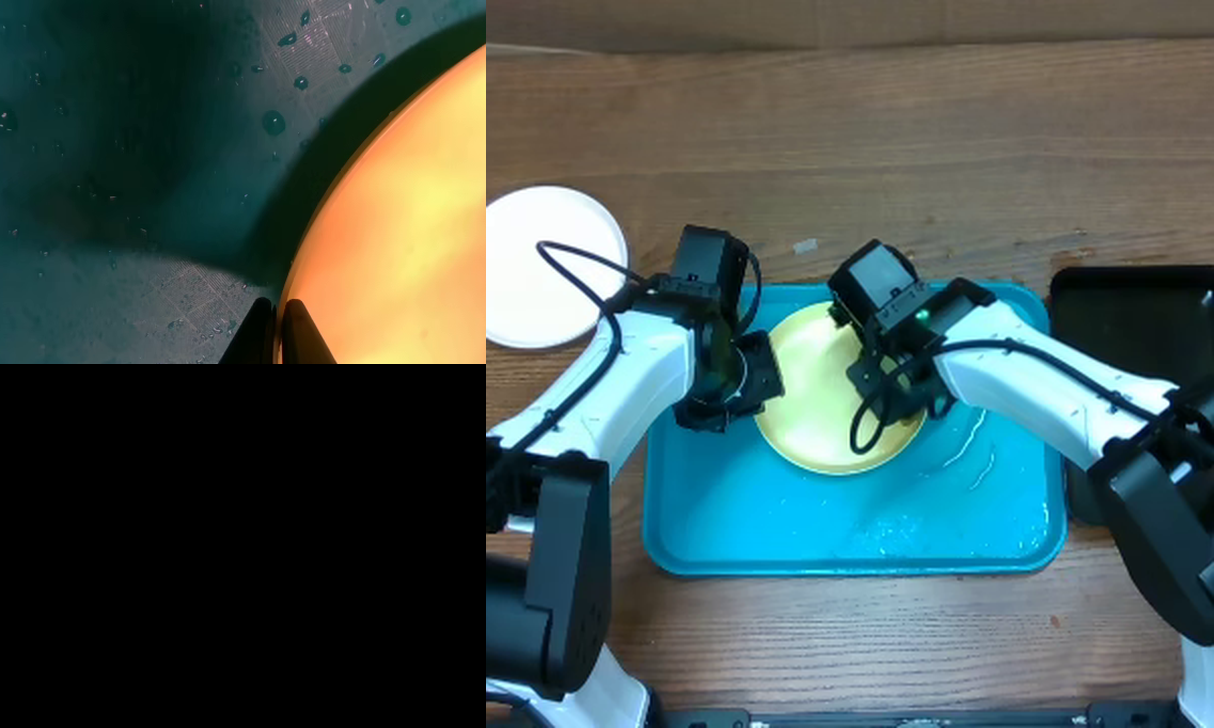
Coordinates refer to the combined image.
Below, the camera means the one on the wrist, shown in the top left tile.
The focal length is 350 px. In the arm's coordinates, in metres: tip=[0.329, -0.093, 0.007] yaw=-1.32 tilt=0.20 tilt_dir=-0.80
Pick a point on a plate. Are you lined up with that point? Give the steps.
Plate: at (469, 215)
Going straight down, the gripper lands at: (268, 287)
Gap right in the image ≈ 0.063 m
Gap up in the image ≈ 0.022 m
Image right, in the arm's axes = (cos(yaw), sin(yaw)) = (cos(-1.32), sin(-1.32)) = (0.248, -0.969)
Image up, in the arm's axes = (-sin(yaw), cos(yaw)) = (0.969, 0.248)
Move = gap right * image right + gap up * image up = 0.063 * (0.248, -0.969) + 0.022 * (0.969, 0.248) = (0.037, -0.056) m
Goal = tip + move = (0.329, -0.093) + (0.037, -0.056) = (0.366, -0.149) m
Distance to move = sqrt(0.037^2 + (-0.056)^2) = 0.067 m
Lined up (within 0.02 m)? 0.067 >= 0.02, so no
